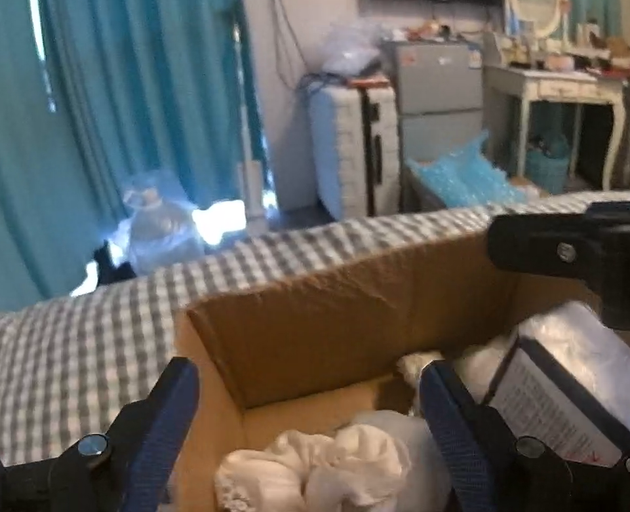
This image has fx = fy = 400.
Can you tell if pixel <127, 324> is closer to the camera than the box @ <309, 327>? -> No.
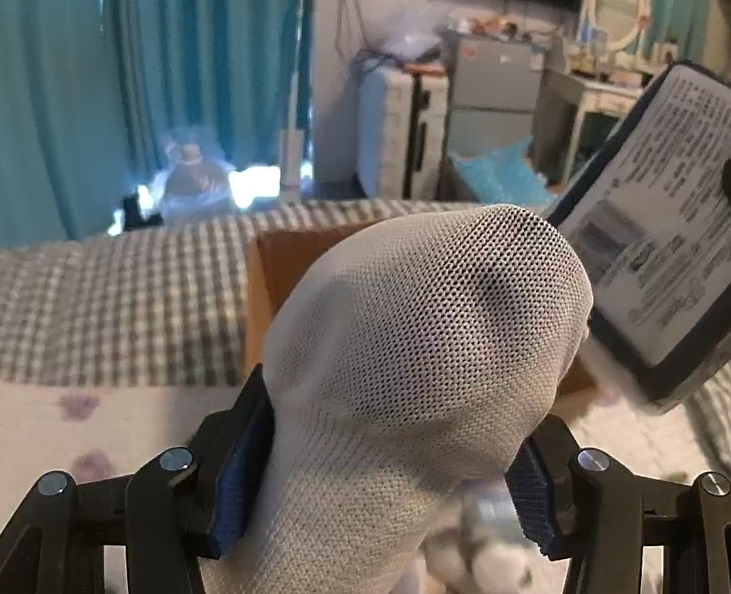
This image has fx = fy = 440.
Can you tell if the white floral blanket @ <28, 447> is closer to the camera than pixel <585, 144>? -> Yes.
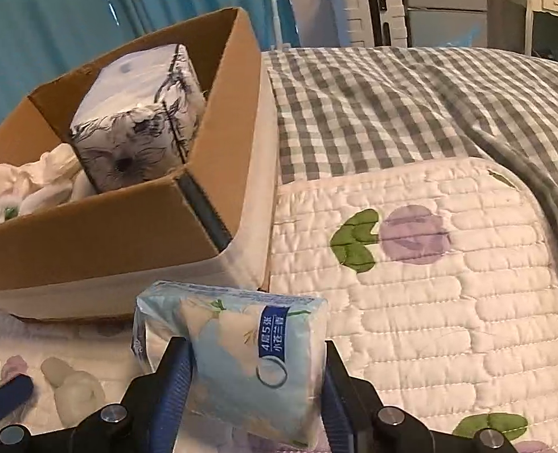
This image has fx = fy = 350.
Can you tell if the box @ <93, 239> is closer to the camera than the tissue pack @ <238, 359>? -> No.
